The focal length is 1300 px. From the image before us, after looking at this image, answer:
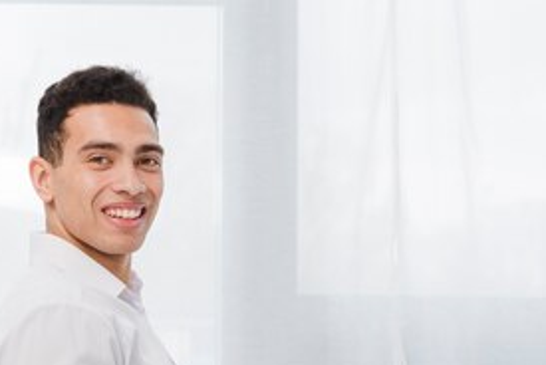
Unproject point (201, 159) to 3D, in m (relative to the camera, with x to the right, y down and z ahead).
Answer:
(-0.15, -0.05, 2.67)

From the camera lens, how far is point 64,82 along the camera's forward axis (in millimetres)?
1686

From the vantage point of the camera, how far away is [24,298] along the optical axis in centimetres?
151

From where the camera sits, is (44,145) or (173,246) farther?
(173,246)

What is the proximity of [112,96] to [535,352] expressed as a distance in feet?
4.47

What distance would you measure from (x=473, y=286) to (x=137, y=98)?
1209 mm

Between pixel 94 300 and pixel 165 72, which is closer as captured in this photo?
pixel 94 300

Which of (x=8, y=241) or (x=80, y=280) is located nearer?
(x=80, y=280)

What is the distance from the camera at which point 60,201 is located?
1.67m

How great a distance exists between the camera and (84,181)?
165 cm

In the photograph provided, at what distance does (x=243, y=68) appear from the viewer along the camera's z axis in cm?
269

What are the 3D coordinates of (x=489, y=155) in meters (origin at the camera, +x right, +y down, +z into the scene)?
(0.45, -0.05, 2.75)

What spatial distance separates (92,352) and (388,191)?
132 centimetres

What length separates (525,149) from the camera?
2.77 metres

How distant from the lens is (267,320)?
2.64 m

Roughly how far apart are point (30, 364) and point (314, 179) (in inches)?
51.3

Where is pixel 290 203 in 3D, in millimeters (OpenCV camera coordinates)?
(36, 43, 2659)

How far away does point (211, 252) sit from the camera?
104 inches

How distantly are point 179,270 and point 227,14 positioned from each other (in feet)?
1.77

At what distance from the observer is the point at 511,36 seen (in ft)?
9.13

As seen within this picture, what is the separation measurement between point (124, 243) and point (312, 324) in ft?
3.44
